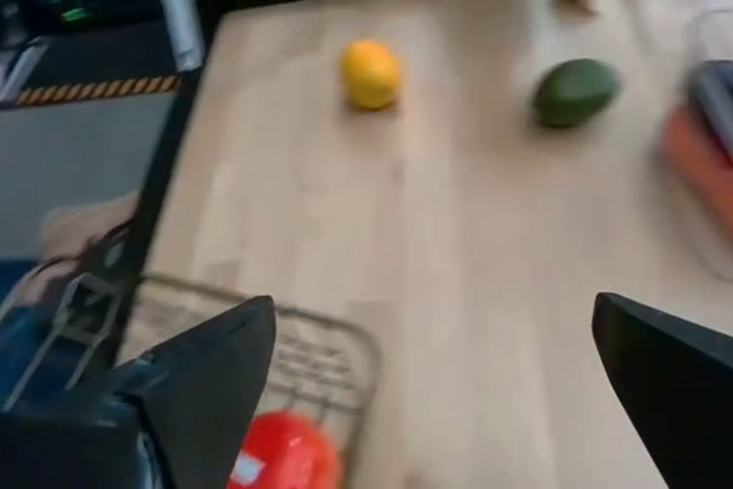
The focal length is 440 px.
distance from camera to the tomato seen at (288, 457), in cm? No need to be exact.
24 centimeters.
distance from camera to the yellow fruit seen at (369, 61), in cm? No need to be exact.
41 centimeters.
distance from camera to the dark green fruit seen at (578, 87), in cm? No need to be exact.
36 centimeters.
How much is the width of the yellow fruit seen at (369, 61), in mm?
56 millimeters.
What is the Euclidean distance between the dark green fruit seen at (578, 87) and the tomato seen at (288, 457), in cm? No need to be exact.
35 centimeters.
